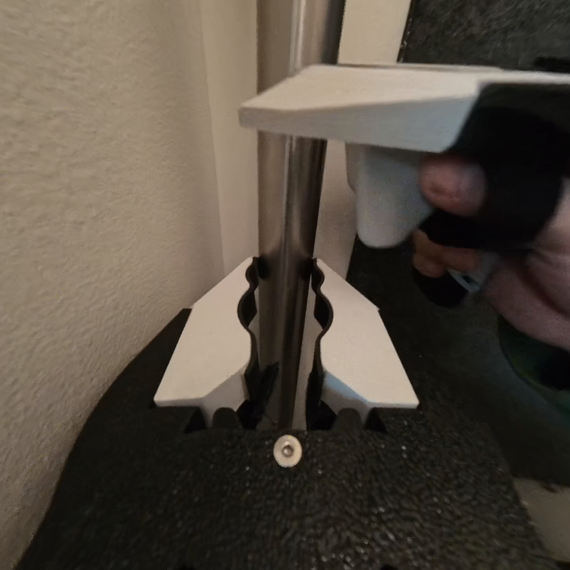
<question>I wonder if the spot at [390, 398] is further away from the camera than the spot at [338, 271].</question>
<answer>No</answer>
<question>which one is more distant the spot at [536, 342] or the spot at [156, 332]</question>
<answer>The spot at [536, 342]</answer>
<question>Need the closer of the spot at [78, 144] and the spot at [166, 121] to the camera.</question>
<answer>The spot at [78, 144]</answer>
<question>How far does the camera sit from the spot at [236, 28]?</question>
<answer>121 millimetres</answer>
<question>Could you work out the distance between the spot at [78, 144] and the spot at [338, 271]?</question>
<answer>183 millimetres</answer>
